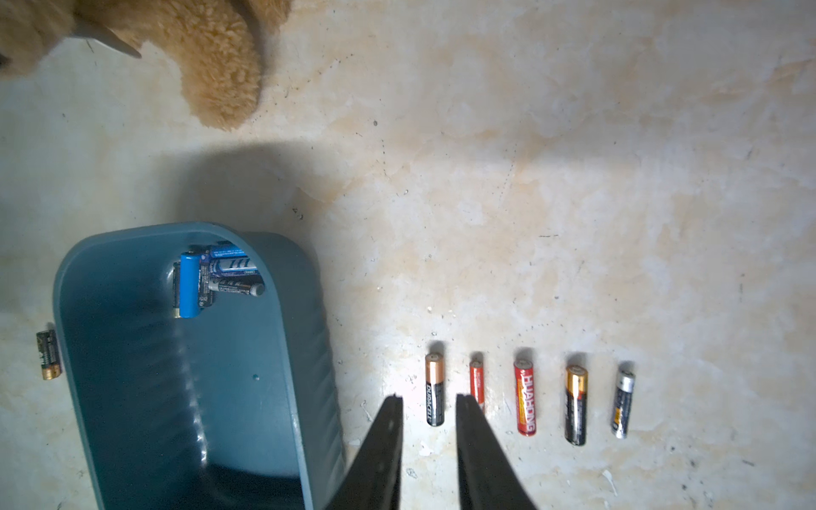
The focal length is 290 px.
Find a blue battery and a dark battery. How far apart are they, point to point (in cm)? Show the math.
Blue battery: at (191, 259), depth ~ 22.4 cm
Dark battery: at (576, 372), depth ~ 19.6 cm
Gap across the image ~ 29.5 cm
Depth gap = 22.4 - 19.6 = 2.8 cm
Total distance = sqrt(gap across the image**2 + depth gap**2) = sqrt(29.5**2 + 2.8**2) = 29.6 cm
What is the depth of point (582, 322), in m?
0.20
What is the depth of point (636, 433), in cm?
20.4
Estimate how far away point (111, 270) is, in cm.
19.7
